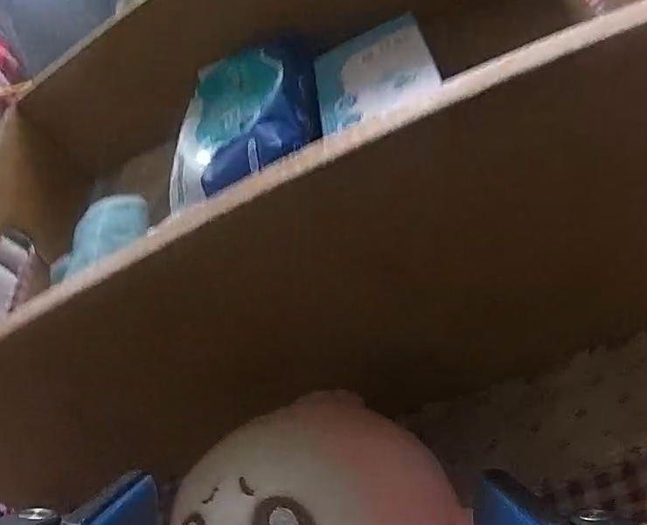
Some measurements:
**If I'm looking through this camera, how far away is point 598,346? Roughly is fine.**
Approximately 21 cm

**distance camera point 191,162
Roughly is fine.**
Approximately 35 cm

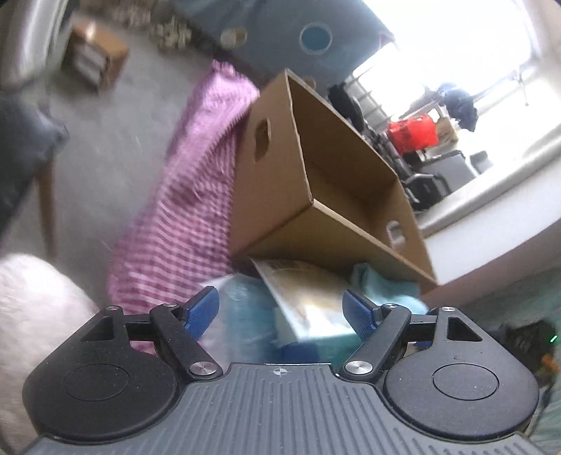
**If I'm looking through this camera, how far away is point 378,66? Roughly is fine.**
Approximately 147 cm

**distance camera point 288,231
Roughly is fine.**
Approximately 22 cm

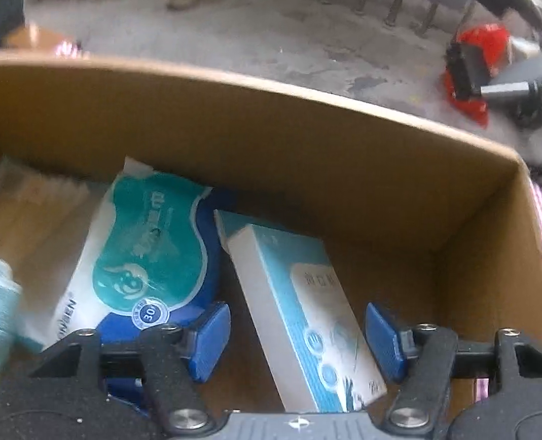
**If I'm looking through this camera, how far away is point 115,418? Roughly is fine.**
Approximately 5 cm

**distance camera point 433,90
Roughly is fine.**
Approximately 115 cm

